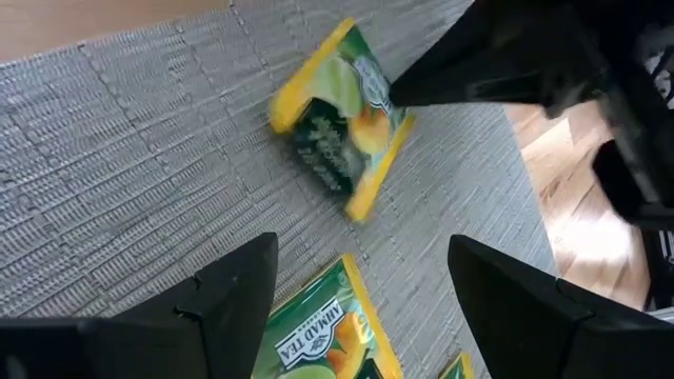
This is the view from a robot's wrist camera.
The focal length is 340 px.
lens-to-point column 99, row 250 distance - 101mm
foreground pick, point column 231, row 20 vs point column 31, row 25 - point column 31, row 25
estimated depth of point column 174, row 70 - 117mm
